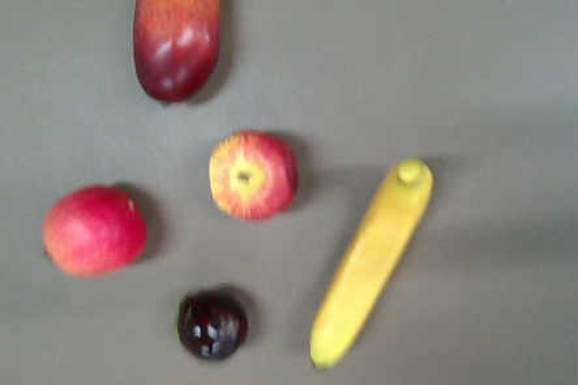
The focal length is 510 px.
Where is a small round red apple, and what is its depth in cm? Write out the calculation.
Location: (95, 226)
Edges: (46, 250), (140, 212)
Size in the image = √((140 − 46)² + (250 − 212)²) = 101 px
Actual size ≈ 7.9 cm
Distance = focal length × actual size / size in the image = 510 × 7.9 / 101 = 39.9 cm
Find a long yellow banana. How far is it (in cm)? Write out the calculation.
Location: (397, 209)
Edges: (346, 252), (389, 275)
Size in the image = √((389 − 346)² + (275 − 252)²) = 49 px
Actual size ≈ 3.9 cm
Distance = focal length × actual size / size in the image = 510 × 3.9 / 49 = 40.6 cm
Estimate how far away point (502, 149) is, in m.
0.409
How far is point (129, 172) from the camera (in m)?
0.448
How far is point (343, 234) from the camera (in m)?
0.439
